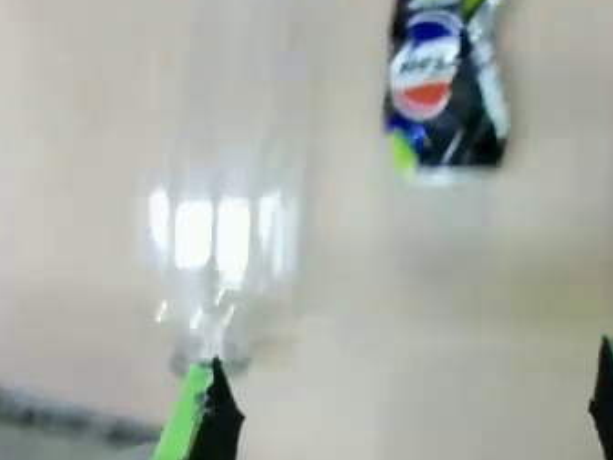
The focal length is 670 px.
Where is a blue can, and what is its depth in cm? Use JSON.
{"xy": [444, 61], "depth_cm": 28.3}
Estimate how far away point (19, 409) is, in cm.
38.6
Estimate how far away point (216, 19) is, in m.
0.359
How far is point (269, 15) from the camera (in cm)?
35.2
